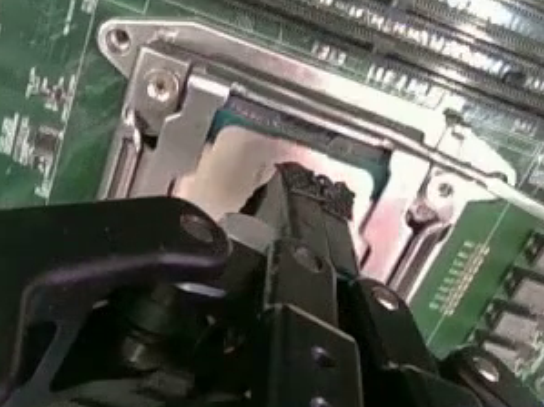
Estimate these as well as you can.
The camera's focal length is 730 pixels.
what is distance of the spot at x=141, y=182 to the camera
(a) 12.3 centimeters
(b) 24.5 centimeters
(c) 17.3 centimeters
(c)
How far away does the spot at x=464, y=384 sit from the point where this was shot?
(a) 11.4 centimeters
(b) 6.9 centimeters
(a)
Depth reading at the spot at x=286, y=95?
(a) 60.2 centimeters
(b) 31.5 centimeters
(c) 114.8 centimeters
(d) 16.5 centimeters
(d)
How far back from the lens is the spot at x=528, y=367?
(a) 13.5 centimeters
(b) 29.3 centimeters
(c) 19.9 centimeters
(c)
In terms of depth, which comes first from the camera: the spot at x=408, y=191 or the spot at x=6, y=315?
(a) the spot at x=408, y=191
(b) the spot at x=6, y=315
(b)
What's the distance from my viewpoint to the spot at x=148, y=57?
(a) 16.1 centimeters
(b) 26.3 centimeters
(a)
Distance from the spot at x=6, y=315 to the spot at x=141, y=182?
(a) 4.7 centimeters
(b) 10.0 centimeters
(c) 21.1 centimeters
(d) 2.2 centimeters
(b)
